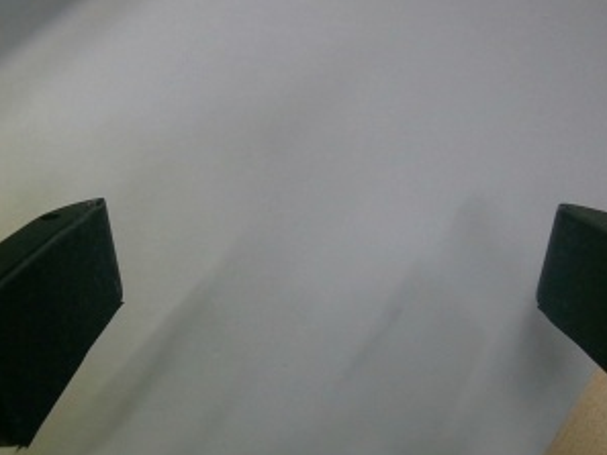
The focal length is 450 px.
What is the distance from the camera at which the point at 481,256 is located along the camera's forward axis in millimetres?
122

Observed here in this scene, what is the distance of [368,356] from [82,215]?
0.074m

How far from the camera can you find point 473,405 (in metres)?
0.107

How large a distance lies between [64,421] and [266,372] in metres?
0.052

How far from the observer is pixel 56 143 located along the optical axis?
145mm

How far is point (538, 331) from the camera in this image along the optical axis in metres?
0.113

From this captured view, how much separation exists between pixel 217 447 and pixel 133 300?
0.147 feet

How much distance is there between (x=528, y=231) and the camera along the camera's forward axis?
0.407ft

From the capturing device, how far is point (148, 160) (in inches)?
5.54

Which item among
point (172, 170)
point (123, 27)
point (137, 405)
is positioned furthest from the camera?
point (123, 27)

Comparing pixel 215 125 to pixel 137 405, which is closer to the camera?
pixel 137 405

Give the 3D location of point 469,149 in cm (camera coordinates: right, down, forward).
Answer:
(5.1, -2.4, 13.6)

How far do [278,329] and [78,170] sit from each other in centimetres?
8.3

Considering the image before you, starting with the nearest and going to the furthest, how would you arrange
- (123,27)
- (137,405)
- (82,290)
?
(82,290) → (137,405) → (123,27)

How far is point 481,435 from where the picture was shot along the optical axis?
0.104 m

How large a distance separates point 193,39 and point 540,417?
0.159m

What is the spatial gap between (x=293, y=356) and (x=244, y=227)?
0.039m

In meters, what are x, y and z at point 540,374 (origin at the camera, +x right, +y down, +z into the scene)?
(0.058, 0.036, 0.109)

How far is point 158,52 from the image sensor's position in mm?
159

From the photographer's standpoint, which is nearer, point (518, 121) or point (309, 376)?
point (309, 376)

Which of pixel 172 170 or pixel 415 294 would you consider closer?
pixel 415 294

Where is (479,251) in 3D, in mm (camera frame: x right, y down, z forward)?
(48, 7, 122)

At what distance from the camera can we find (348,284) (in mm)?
121
